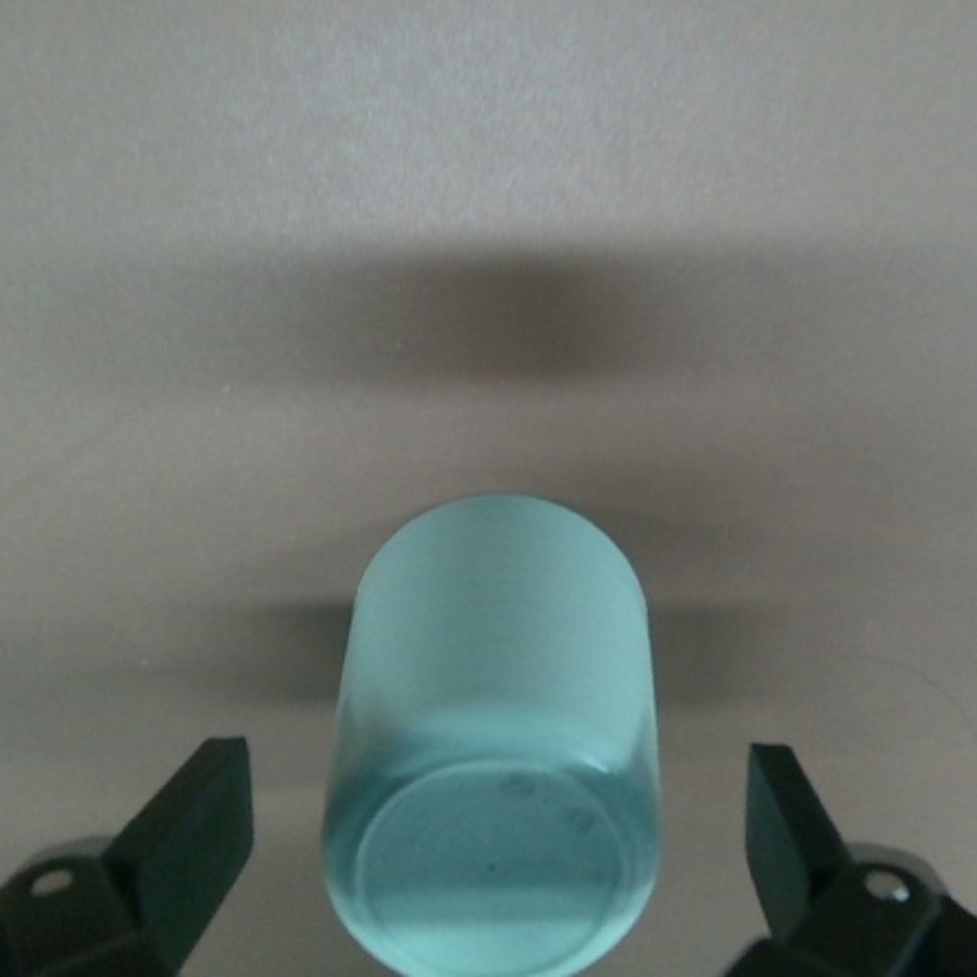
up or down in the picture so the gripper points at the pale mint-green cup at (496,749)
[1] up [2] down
1
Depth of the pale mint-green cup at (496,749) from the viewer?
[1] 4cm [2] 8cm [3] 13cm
3
